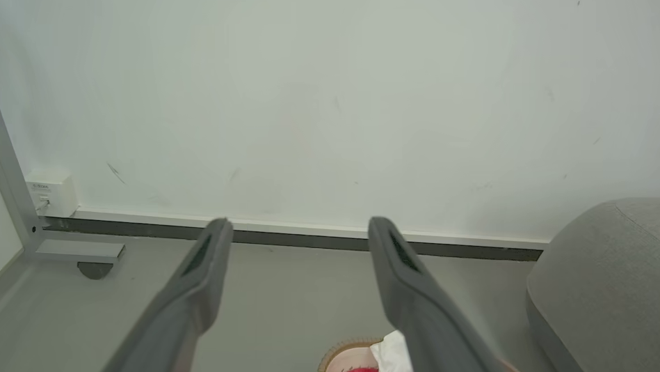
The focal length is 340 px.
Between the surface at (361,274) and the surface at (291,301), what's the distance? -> 0.191 meters.
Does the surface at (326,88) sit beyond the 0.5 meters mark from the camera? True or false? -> True.
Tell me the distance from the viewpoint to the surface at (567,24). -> 0.667 meters.
